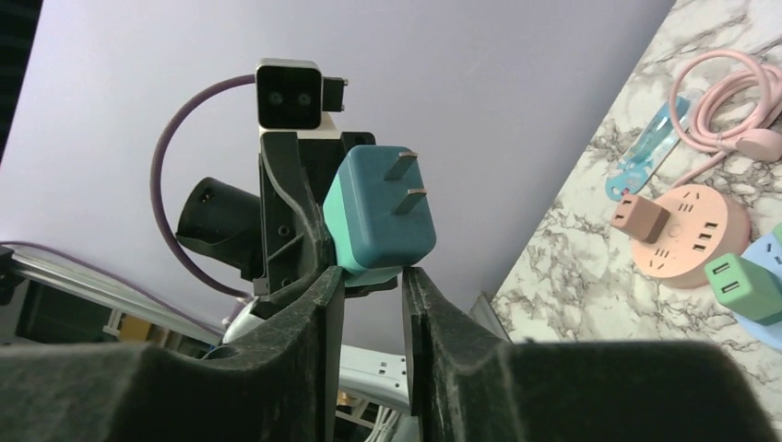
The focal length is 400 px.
**In a horizontally flipped copy of this image, which side of the pink round hub would the plug be on, left or right?**
right

**If the plug tows the pink round hub behind it, which way is the pair heading in the image, right or left?**
left

